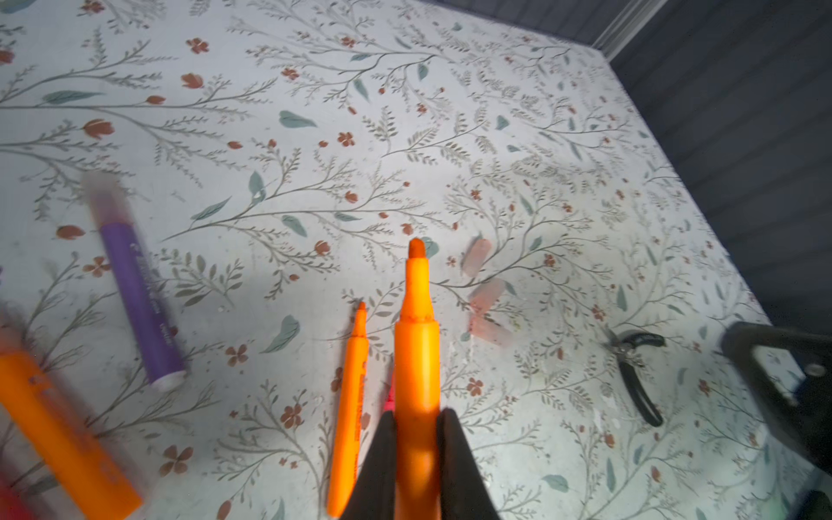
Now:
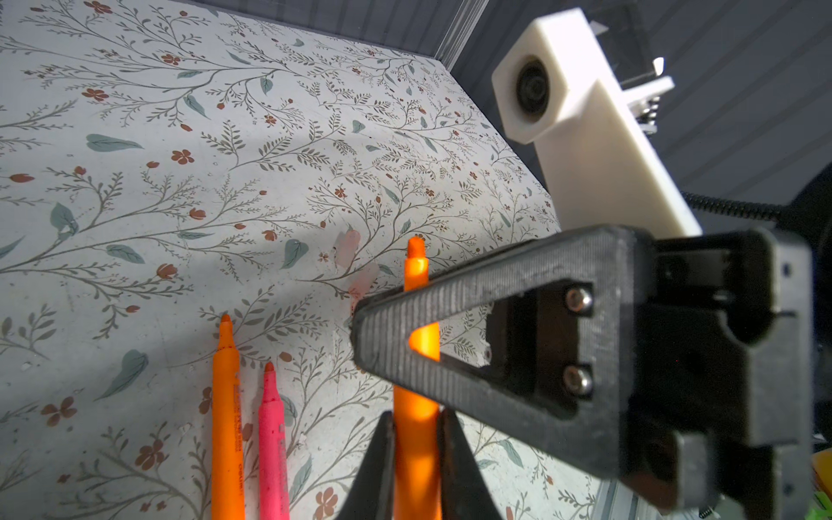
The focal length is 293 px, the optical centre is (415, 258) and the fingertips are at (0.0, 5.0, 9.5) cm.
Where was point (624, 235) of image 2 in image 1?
out of view
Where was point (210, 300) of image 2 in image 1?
[351, 283]
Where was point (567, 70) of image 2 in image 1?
out of view
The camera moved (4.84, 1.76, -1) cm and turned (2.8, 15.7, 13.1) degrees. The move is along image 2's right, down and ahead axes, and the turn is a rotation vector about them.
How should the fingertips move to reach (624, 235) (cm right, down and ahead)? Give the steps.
In image 1: out of view, so can't triangulate
Depth: about 7.9 cm
Right of the camera = (x - centre x) * depth / focal length = (624 - 415) * 7.9 / 293 = 5.6 cm
Down from the camera = (y - centre y) * depth / focal length = (235 - 258) * 7.9 / 293 = -0.6 cm
Offset = (right, down, depth) - fingertips = (5.6, -0.6, 7.9) - (0.0, 5.0, 9.5) = (5.6, -5.6, -1.6) cm
Between the fingers? no
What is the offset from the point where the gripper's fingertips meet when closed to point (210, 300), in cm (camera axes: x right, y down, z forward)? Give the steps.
In image 1: (351, 283)
Lens distortion: small
Without the rotation = (351, 283) rotated by (-2.8, -15.7, -13.1) degrees = (269, 326)
Disparity in x = 269 - 210 = 59 px
Pixels from centre = 269 - 415 = -146 px
Depth = (focal length * move right - pixels from centre * move ahead) / disparity = (293 * 4.84 - (-146) * (-1)) / 59 = (1418.12 - 146) / 59 = 1272.12 / 59 = 21.6 cm
Right of the camera: about -15.3 cm
Down from the camera: about 2.8 cm
Offset = (right, down, depth) - fingertips = (-15.3, 2.8, 21.6) - (0.0, 5.0, 9.5) = (-15.3, -2.2, 12.1) cm
Between the fingers? no
